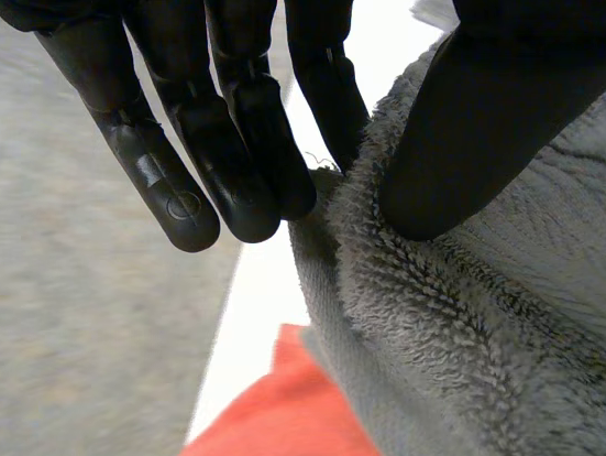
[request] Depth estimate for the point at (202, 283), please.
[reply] 0.531 meters
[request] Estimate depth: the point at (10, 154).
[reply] 0.432 meters
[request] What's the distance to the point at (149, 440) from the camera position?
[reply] 0.487 meters
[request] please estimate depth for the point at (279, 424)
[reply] 0.269 meters
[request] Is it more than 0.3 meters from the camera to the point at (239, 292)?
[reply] Yep
